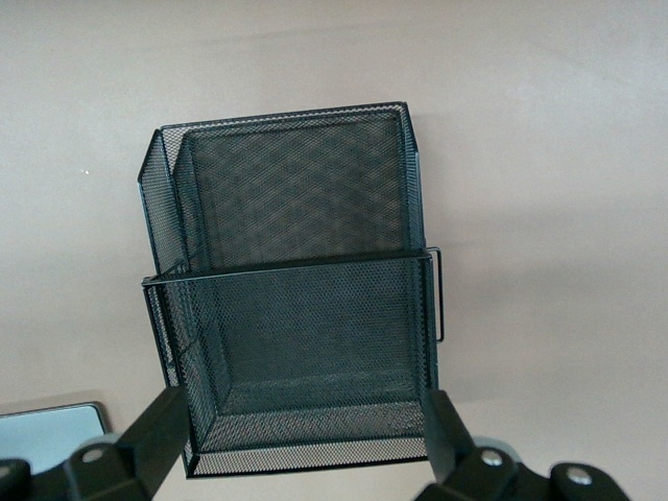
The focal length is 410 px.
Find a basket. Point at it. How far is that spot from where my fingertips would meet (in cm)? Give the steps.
Where the fingertips would meet: pixel (310, 399), depth: about 16.4 cm
Basket: pixel (290, 291), depth: about 49.8 cm
Forward = object depth - fingertip depth = 49.8 - 16.4 = 33.4 cm
Right of the fingertips: about -4.6 cm
Down from the fingertips: about -1.1 cm
Total distance = sqrt(forward^2 + right^2 + down^2) = sqrt(33.4^2 + (-4.6)^2 + (-1.1)^2) = 33.7 cm
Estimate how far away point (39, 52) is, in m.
0.445
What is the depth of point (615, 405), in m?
0.533
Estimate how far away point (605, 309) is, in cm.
50.3
